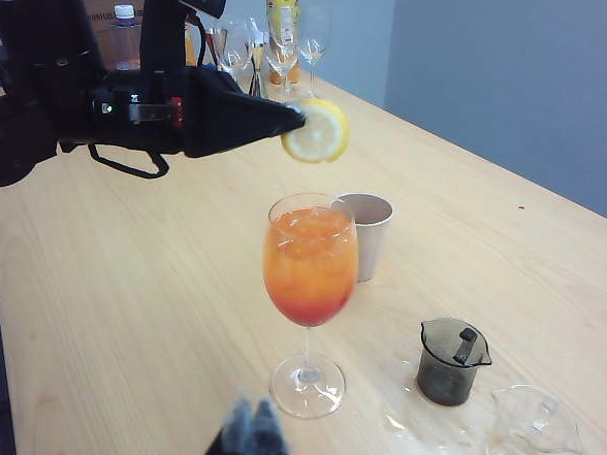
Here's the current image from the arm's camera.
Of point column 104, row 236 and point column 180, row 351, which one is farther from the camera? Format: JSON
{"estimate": "point column 104, row 236"}

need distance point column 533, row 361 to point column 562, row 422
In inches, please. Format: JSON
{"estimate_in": 2.8}

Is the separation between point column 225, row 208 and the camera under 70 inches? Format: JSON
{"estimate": true}

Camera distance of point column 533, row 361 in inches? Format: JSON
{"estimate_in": 19.3}

